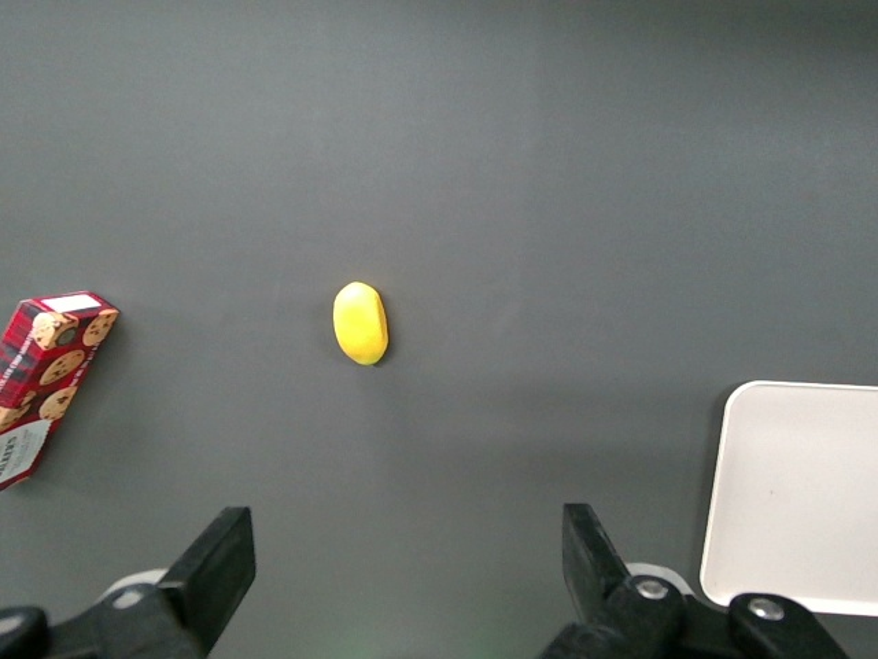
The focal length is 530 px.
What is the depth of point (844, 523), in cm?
59.5
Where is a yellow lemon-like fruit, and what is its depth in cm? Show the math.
Position in the image: (362, 324)
Opposite edges: (360, 282), (360, 364)
Size in pixels = 364 − 282 = 82 px
True size ≈ 8.5 cm
Distance = focal length × true size / size in pixels = 530 × 8.5 / 82 = 54.9 cm
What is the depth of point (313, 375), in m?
0.584
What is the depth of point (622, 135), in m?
0.527
